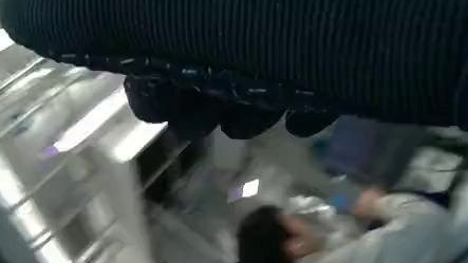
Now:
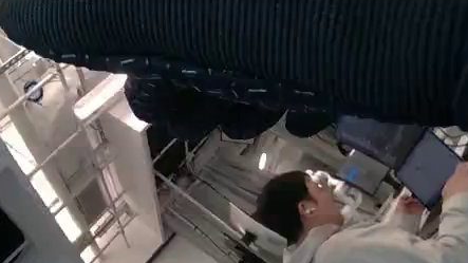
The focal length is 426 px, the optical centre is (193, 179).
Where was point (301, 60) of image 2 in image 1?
on the gripper
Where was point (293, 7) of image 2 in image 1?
on the gripper
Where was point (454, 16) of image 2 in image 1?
on the gripper
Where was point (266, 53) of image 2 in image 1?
on the gripper
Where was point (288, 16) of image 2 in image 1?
on the gripper
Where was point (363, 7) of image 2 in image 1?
on the gripper
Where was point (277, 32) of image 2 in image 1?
on the gripper
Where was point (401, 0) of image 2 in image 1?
on the gripper
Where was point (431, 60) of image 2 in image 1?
on the gripper
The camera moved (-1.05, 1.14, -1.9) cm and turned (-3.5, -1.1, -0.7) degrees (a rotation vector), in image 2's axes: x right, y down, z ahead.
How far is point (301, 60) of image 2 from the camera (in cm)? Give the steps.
Match in image 1: it moves with the camera, so can't triangulate
Depth ≈ 6.6 cm
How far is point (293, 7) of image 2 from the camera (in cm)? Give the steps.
Match in image 1: it moves with the camera, so can't triangulate
Depth ≈ 6.4 cm
